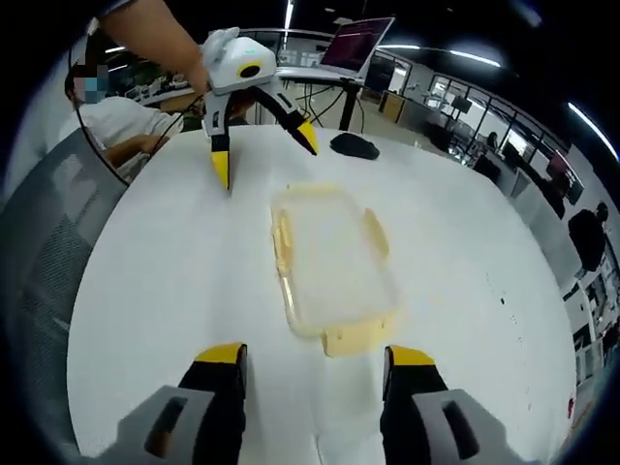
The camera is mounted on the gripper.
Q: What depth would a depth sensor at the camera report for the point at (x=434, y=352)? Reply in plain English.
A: The camera sees the point at (x=434, y=352) at a depth of 0.156 m.
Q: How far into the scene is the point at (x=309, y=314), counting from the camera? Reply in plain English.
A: The point at (x=309, y=314) has a depth from the camera of 0.167 m.
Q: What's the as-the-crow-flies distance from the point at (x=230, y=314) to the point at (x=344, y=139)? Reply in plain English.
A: The distance from the point at (x=230, y=314) to the point at (x=344, y=139) is 0.368 m.
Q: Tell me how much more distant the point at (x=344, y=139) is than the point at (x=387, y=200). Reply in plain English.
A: The difference in camera distance, the point at (x=344, y=139) minus the point at (x=387, y=200), is 0.069 m.
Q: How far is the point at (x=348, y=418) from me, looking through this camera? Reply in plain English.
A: The z-distance from the camera to the point at (x=348, y=418) is 0.115 m.
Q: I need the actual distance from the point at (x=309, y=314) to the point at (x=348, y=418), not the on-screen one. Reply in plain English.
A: The vector from the point at (x=309, y=314) to the point at (x=348, y=418) has a length of 0.097 m.
